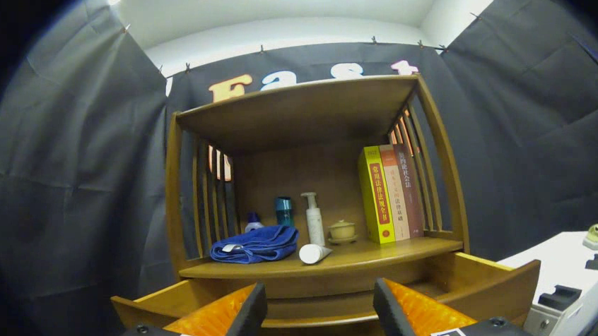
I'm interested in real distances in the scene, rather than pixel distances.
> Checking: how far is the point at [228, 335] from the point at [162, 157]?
133.2 cm
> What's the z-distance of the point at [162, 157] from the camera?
116.2 cm
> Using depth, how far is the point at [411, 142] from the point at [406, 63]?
119.2 cm
